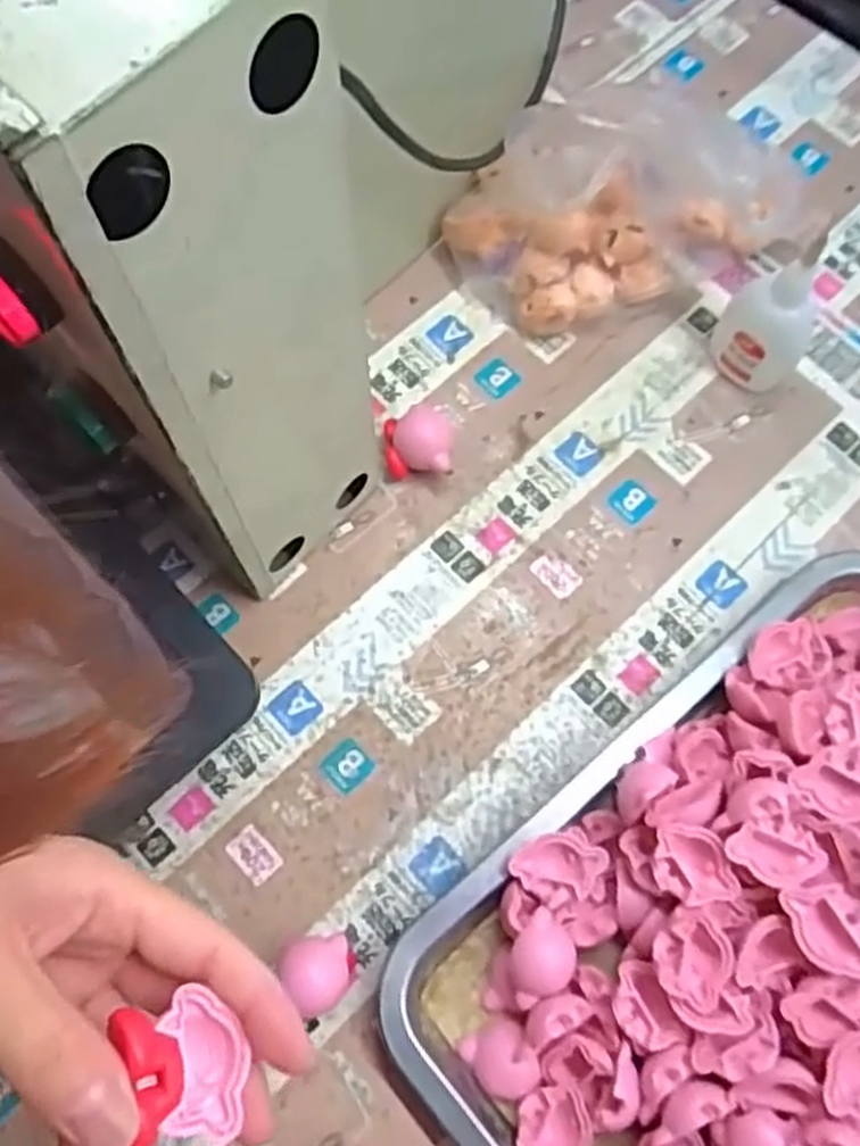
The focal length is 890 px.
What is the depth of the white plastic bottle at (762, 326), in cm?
43.6
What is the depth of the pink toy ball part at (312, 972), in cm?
36.2
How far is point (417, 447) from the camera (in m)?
0.43
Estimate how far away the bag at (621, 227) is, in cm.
44.9
